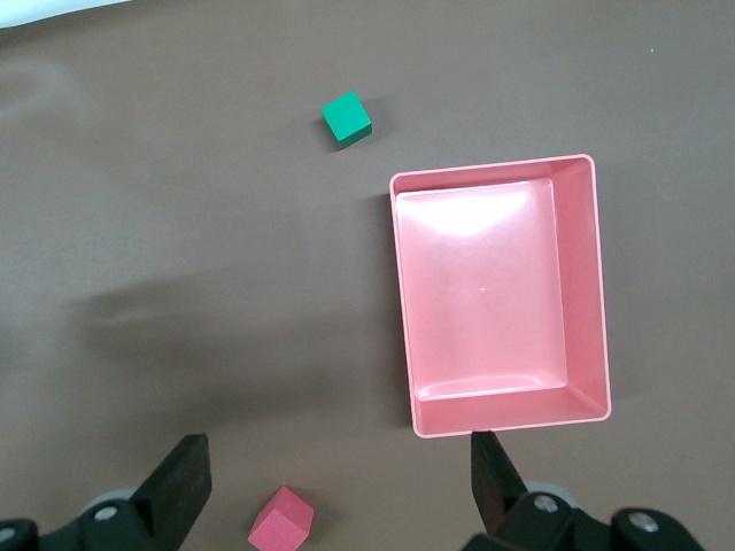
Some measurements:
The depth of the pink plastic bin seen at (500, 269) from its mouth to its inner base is 9.3 centimeters.
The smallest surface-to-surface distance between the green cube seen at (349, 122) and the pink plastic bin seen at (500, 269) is 7.6 centimeters.
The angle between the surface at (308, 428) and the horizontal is 0°.
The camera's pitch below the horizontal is 86°.
